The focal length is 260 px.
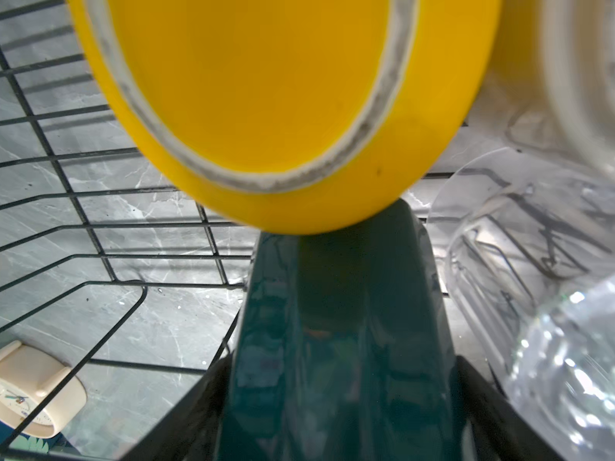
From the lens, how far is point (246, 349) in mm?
74

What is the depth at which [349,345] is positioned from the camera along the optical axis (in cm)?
6.7

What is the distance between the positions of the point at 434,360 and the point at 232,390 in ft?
0.173

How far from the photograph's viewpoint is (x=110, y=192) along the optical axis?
0.229 metres

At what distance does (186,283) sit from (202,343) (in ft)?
0.235

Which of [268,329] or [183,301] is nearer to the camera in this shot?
[268,329]

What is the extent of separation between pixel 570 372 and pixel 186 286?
0.263m

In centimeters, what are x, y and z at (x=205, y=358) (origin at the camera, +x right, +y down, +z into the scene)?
(-10.6, 12.7, 29.5)

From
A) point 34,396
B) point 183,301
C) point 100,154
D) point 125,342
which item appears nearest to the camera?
point 100,154

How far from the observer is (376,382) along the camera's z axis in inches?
2.50

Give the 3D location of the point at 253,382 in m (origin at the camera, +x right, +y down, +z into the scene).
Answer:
(-0.013, 0.036, 0.070)

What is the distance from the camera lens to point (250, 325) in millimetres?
76

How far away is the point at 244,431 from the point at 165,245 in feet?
0.676

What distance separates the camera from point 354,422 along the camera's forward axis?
61 mm

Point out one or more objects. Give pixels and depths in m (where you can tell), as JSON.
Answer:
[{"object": "upturned yellow mug", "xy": [272, 100]}, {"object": "clear glass", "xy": [572, 319]}, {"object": "white cup", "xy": [611, 80], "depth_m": 0.040}]

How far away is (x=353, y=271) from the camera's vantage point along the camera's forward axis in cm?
7.6

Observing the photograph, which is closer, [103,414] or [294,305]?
[294,305]

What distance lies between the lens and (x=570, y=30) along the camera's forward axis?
4.1 cm
